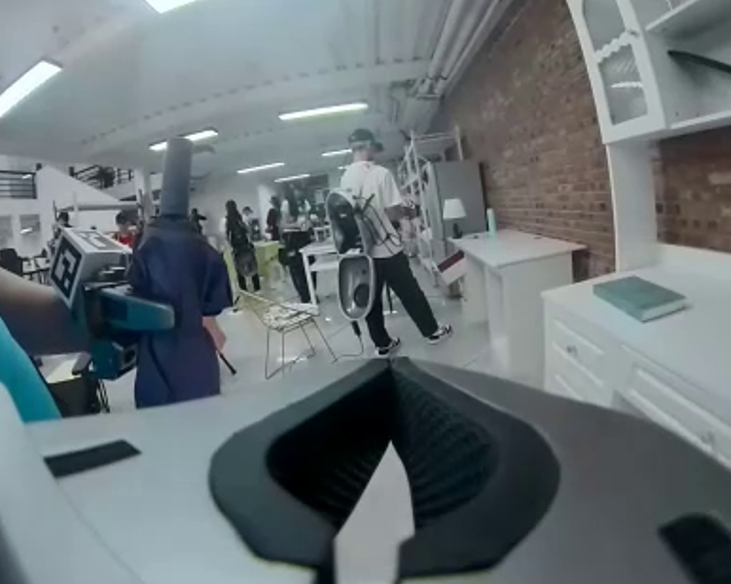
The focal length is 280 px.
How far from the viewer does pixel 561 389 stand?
2.962ft

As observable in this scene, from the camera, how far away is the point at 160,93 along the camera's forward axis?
2.647 meters

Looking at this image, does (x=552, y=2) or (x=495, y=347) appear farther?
(x=495, y=347)

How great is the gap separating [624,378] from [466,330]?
1.875 meters

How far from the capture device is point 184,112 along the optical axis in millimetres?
3183

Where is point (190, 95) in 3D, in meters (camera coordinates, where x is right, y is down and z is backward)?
(-2.372, -2.405, -2.883)

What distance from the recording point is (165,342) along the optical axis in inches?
10.52

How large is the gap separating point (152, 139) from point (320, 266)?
345.5 centimetres

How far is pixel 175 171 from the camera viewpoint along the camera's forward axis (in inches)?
10.87

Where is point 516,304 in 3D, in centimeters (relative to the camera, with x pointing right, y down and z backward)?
(85.1, 9.6, -153.2)

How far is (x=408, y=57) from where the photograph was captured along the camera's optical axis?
2.696 metres

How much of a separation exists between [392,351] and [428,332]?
32.8 centimetres

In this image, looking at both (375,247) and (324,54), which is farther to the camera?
(324,54)

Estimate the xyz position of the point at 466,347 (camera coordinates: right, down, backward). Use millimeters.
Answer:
(768, 449, -2168)

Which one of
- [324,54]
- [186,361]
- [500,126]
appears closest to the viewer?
[186,361]

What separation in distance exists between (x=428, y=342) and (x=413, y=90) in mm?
3199

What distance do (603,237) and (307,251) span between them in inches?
111.51

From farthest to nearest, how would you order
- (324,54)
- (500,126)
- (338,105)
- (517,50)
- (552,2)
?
(338,105) → (324,54) → (500,126) → (517,50) → (552,2)

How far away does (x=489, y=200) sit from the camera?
108.76 inches

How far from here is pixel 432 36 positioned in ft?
7.391

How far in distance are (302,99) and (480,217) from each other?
284.0 centimetres

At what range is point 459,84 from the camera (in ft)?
8.863

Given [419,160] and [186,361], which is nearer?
[186,361]
